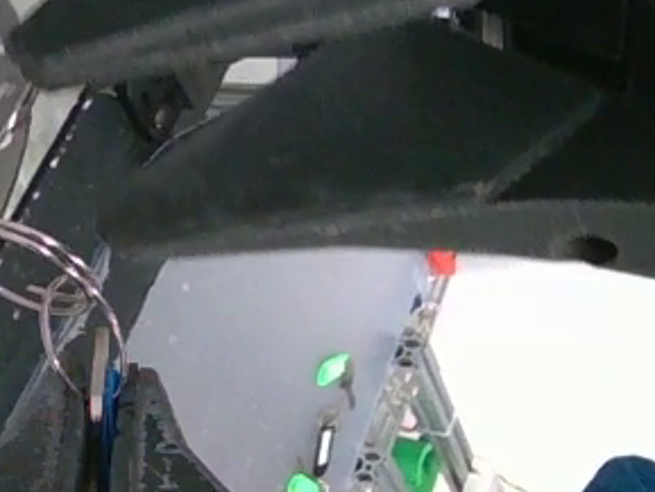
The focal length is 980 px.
Measured in 3D, the distance from the blue-headed key at (107, 402) to the point at (105, 211) is 2.2 inches.
Measured from the camera, the point at (10, 393) is 18.3 inches away.
Of the blue-headed key at (107, 402) and the point at (105, 211), the one with the larger depth is the point at (105, 211).
Along the optical axis, the point at (486, 107) lies beyond the point at (98, 10) by 1.1 inches.
The distance from the camera to the point at (14, 295) is 18.1 inches.
Comparing the point at (71, 397) and the point at (55, 35), the smaller distance from the camera belongs to the point at (71, 397).
